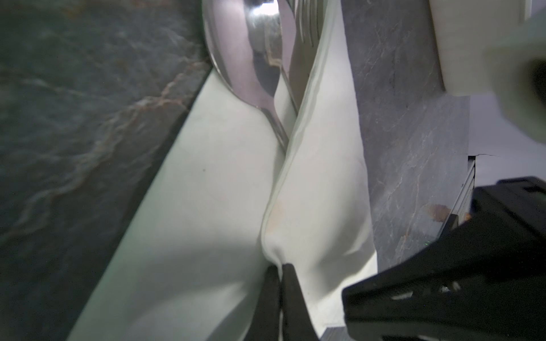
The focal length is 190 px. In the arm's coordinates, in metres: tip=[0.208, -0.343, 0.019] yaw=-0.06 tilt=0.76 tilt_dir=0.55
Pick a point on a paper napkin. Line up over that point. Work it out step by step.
Paper napkin: at (206, 207)
Going straight down, the gripper lands at: (274, 278)
Offset right in the picture ≈ -0.031 m
Offset up in the picture ≈ 0.038 m
Picture right, in the arm's axes = (cos(yaw), sin(yaw)) = (cos(-0.06), sin(-0.06)) = (0.998, -0.060)
Picture up, in the arm's axes = (-sin(yaw), cos(yaw)) = (0.060, 0.998)
Move = offset right · picture right + offset up · picture up = -0.031 · (0.998, -0.060) + 0.038 · (0.060, 0.998) = (-0.029, 0.040) m
New position = tip + move = (0.208, -0.343) + (-0.029, 0.040) = (0.179, -0.303) m
Distance to move = √((-0.029)² + 0.040²) = 0.049 m
Already lined up (within 0.02 m)? 0.049 ≥ 0.02, so no
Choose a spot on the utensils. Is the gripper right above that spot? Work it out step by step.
Utensils: at (251, 59)
Going straight down, the gripper lands at: (274, 278)
Offset right in the picture ≈ -0.014 m
Offset up in the picture ≈ 0.092 m
Picture right, in the arm's axes = (cos(yaw), sin(yaw)) = (cos(-0.06), sin(-0.06)) = (0.998, -0.060)
Picture up, in the arm's axes = (-sin(yaw), cos(yaw)) = (0.060, 0.998)
Move = offset right · picture right + offset up · picture up = -0.014 · (0.998, -0.060) + 0.092 · (0.060, 0.998) = (-0.008, 0.093) m
New position = tip + move = (0.208, -0.343) + (-0.008, 0.093) = (0.200, -0.250) m
Distance to move = √((-0.008)² + 0.093²) = 0.093 m
Lined up (within 0.02 m)? 0.093 ≥ 0.02, so no
